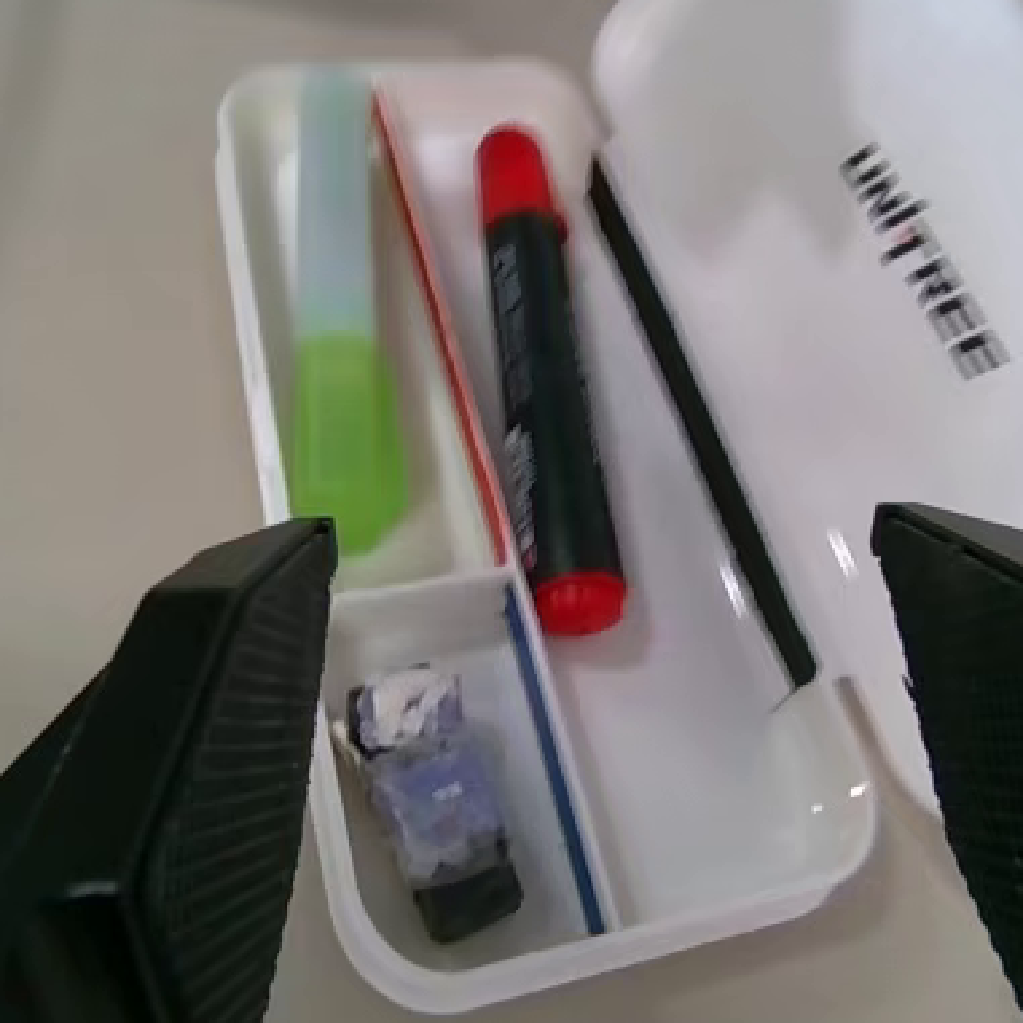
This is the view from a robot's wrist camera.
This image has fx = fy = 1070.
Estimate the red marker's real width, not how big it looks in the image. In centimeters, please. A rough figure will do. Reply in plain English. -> Probably around 2 cm.
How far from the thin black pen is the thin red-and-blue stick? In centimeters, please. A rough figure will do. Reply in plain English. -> Estimated: 6 cm.
